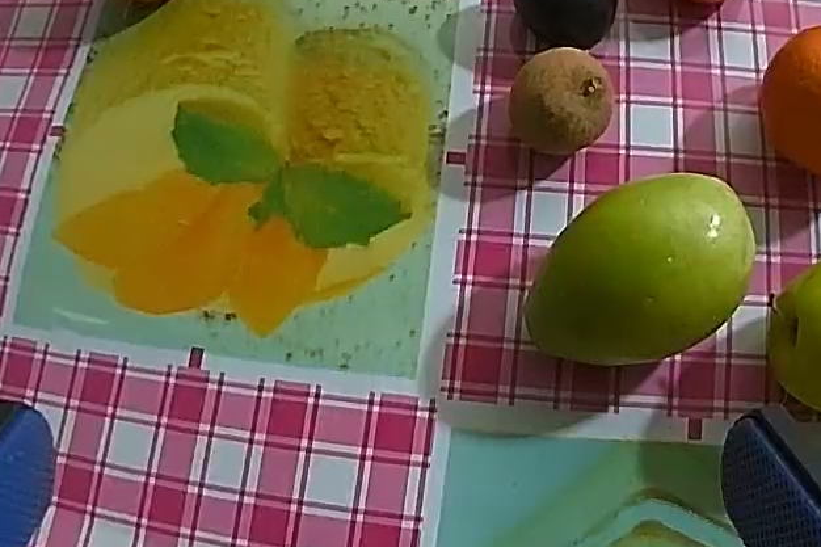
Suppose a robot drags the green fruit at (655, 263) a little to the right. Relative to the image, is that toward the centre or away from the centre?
away from the centre
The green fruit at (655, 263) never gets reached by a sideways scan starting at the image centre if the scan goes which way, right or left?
left
